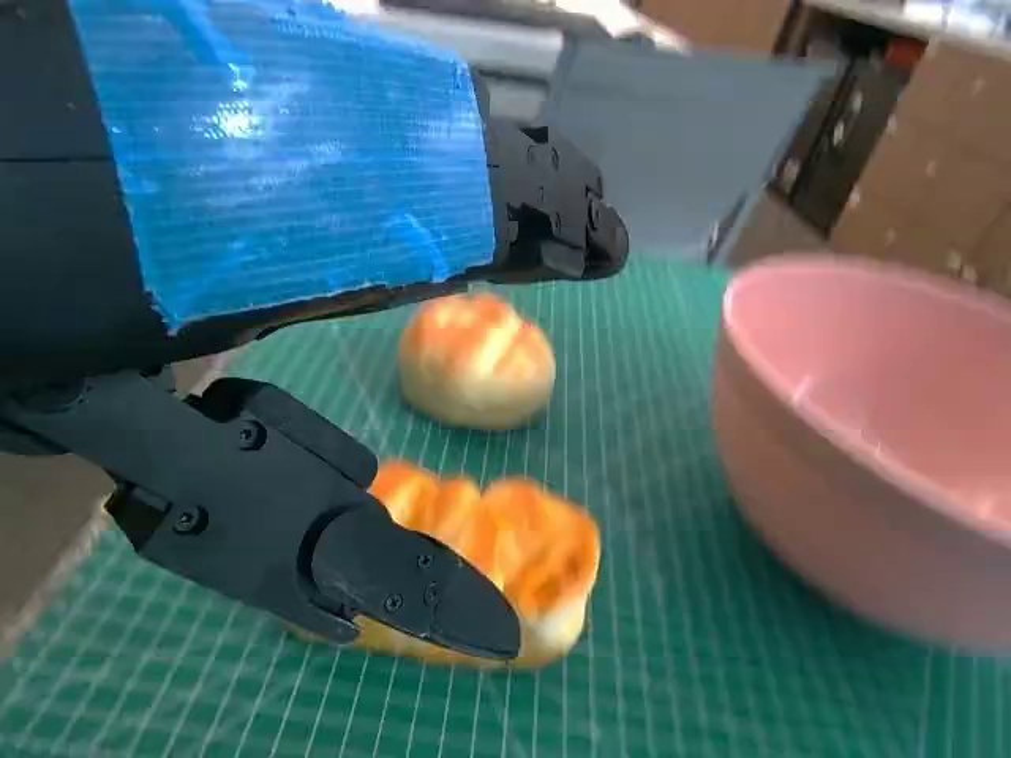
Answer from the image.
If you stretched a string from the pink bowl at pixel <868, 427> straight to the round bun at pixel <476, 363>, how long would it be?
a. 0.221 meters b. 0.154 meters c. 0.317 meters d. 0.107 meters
a
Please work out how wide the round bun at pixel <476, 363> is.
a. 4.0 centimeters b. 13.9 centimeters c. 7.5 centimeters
c
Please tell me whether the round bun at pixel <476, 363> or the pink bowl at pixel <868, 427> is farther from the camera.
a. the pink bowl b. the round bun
a
